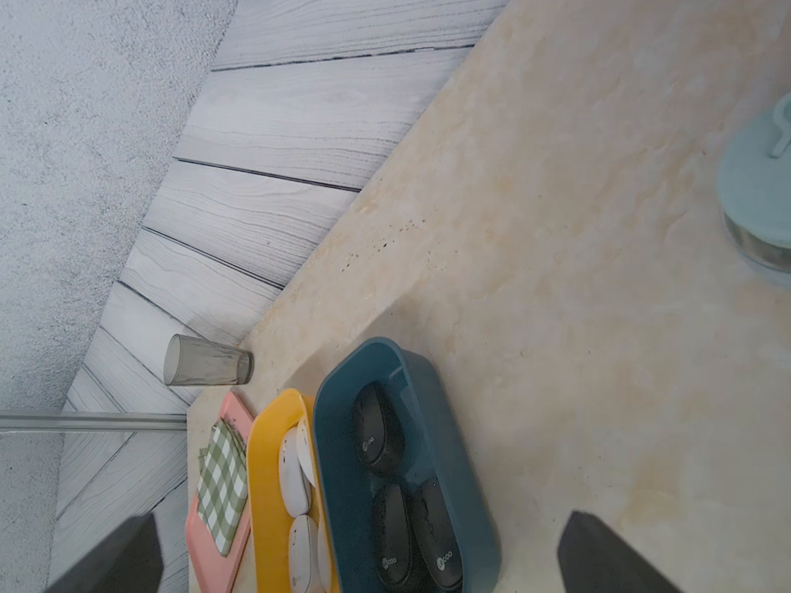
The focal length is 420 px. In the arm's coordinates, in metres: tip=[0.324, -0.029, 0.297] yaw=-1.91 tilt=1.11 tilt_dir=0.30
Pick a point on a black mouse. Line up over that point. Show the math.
Black mouse: at (428, 507)
Spot straight below the gripper: (712, 473)
Offset right in the image ≈ -0.212 m
Offset up in the image ≈ -0.038 m
Image right, in the arm's axes = (cos(yaw), sin(yaw)) = (cos(-1.91), sin(-1.91)) = (-0.333, -0.943)
Image up, in the arm's axes = (-sin(yaw), cos(yaw)) = (0.943, -0.333)
Move = offset right * image right + offset up * image up = -0.212 * (-0.333, -0.943) + (-0.038) * (0.943, -0.333) = (0.035, 0.213) m
Target = tip + move = (0.324, -0.029) + (0.035, 0.213) = (0.359, 0.184) m
Distance to move = sqrt(0.035^2 + 0.213^2) = 0.216 m
Lined up before the move (within 0.02 m)? 0.216 >= 0.02, so no
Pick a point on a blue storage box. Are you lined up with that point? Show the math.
Blue storage box: at (331, 410)
Spot straight below the gripper: (712, 473)
Offset right in the image ≈ -0.344 m
Offset up in the image ≈ 0.046 m
Image right, in the arm's axes = (cos(yaw), sin(yaw)) = (cos(-1.91), sin(-1.91)) = (-0.333, -0.943)
Image up, in the arm's axes = (-sin(yaw), cos(yaw)) = (0.943, -0.333)
Move = offset right * image right + offset up * image up = -0.344 * (-0.333, -0.943) + 0.046 * (0.943, -0.333) = (0.158, 0.309) m
Target = tip + move = (0.324, -0.029) + (0.158, 0.309) = (0.482, 0.280) m
Distance to move = sqrt(0.158^2 + 0.309^2) = 0.347 m
Lined up (within 0.02 m)? 0.347 >= 0.02, so no
